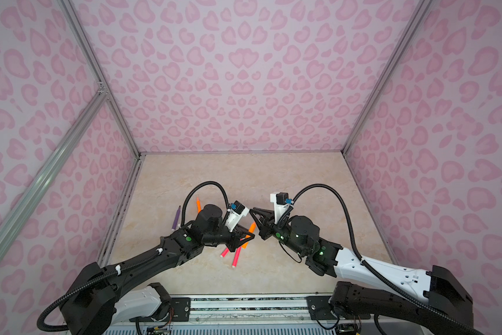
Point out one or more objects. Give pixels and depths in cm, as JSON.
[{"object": "aluminium front rail frame", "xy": [254, 315], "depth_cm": 73.9}]
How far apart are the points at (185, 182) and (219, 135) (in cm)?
31.2
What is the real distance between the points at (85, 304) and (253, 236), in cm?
48.1
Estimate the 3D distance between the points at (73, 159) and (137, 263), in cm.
53.9
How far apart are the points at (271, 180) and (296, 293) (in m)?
0.51
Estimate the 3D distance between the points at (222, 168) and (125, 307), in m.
0.76
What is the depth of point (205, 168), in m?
1.18
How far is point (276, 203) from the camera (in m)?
0.65
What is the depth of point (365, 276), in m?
0.50
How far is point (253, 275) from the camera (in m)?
0.83
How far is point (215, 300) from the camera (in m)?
0.78
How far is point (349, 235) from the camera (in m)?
0.58
